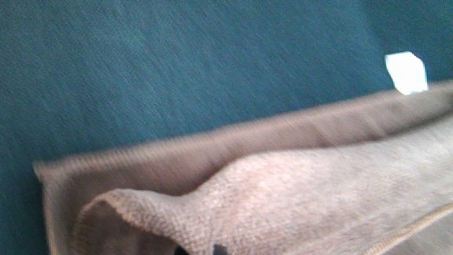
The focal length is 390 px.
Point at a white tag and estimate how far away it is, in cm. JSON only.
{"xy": [404, 66], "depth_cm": 29.2}
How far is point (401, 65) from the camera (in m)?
0.291
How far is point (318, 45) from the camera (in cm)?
26.5
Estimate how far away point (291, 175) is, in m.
0.215
